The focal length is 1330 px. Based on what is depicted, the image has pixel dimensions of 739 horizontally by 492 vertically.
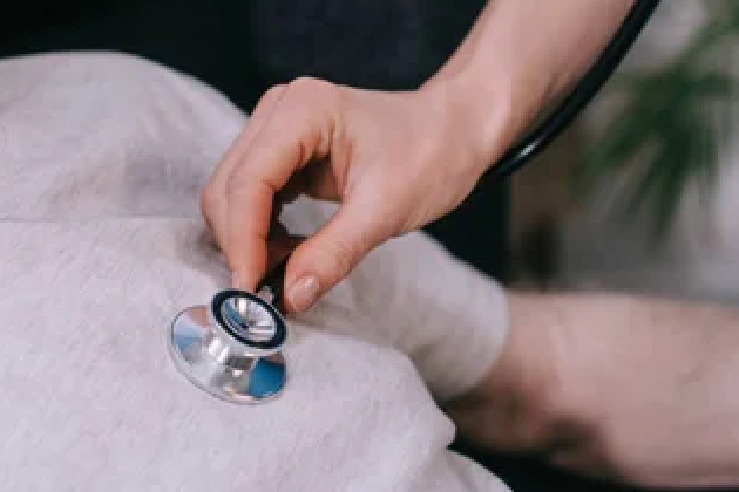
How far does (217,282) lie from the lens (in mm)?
742

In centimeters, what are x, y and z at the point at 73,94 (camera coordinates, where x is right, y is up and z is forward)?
(-20, 10, 88)

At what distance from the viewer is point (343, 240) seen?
73 centimetres

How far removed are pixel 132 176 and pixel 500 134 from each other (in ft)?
0.78

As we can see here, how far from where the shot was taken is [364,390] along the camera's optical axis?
723 millimetres

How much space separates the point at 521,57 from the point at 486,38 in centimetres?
3

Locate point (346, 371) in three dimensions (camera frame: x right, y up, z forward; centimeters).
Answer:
(-1, -7, 73)

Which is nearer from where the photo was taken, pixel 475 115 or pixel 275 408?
pixel 275 408

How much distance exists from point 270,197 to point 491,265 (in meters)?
0.61

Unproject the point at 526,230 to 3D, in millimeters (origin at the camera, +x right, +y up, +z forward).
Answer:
(245, 24, 2080)

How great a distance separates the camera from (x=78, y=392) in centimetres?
65

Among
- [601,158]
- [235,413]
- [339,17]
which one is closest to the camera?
[235,413]

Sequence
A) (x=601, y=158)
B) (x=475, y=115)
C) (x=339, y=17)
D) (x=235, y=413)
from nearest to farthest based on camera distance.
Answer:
(x=235, y=413) < (x=475, y=115) < (x=339, y=17) < (x=601, y=158)

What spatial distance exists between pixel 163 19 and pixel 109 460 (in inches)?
23.6

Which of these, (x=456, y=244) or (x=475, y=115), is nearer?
(x=475, y=115)

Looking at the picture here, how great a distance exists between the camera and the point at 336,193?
801 millimetres

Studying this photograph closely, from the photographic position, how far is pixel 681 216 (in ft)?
7.04

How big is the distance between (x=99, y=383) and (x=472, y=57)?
36 centimetres

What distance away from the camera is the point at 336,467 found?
69 cm

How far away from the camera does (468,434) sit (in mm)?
1004

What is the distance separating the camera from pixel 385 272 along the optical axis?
2.99 feet

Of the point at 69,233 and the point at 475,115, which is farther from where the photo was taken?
the point at 475,115

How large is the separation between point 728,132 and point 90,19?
3.21 ft
